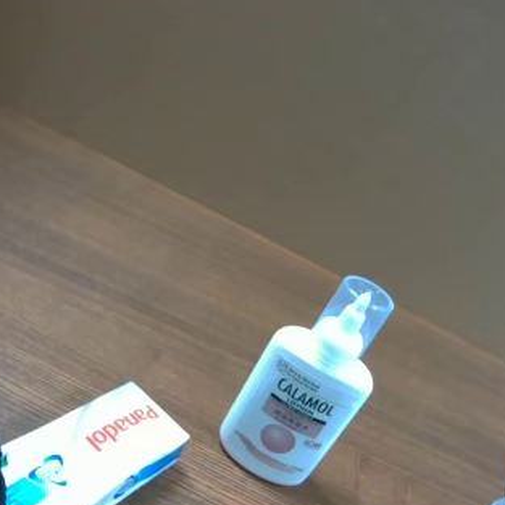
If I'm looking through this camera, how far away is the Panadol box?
9.9 in
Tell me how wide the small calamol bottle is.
2.5 in
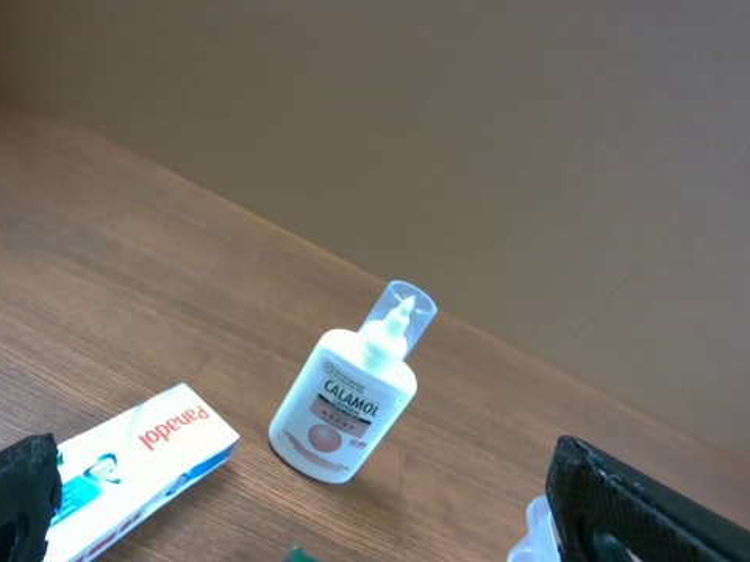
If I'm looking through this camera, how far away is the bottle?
11.4 in
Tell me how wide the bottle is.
2.5 in
